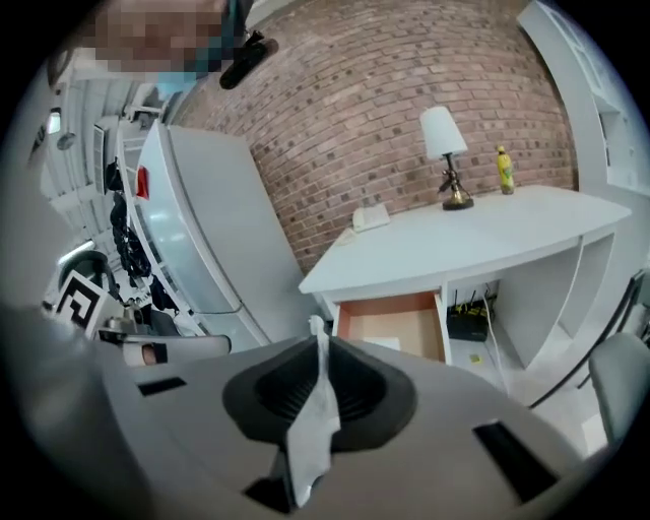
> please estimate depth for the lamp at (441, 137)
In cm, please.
About 37.5 cm from the camera.
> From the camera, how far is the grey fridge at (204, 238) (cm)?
The depth is 47.8 cm.
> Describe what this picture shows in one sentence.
A fisheye view from a gripper shows a white desk with an open drawer, a lamp and a yellow bottle on top, standing against a brick wall beside a pale fridge.
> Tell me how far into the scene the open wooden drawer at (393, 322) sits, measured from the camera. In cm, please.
About 45.2 cm from the camera.
